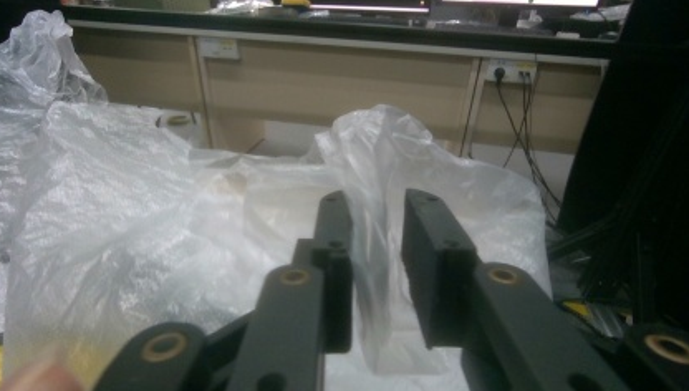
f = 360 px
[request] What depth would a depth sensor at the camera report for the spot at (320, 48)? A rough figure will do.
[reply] around 1.5 m
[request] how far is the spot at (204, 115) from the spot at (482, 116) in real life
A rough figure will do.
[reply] around 1.3 m
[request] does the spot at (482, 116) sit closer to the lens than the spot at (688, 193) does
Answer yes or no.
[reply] no
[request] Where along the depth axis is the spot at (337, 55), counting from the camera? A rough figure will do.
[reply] around 1.5 m
